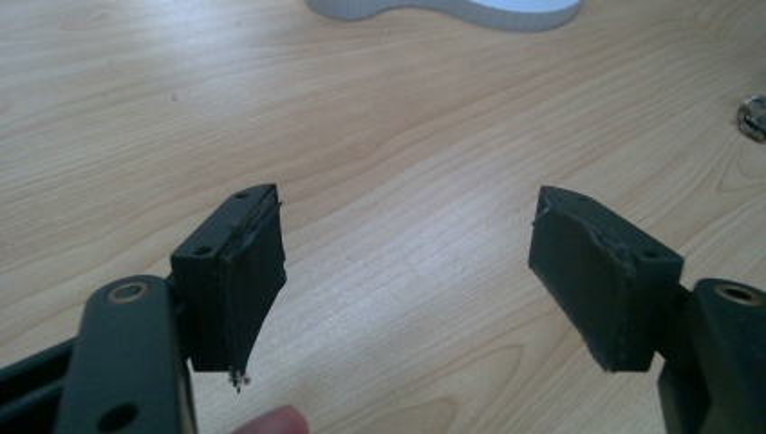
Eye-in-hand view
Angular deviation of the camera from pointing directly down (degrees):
33°
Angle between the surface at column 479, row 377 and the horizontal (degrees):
0°
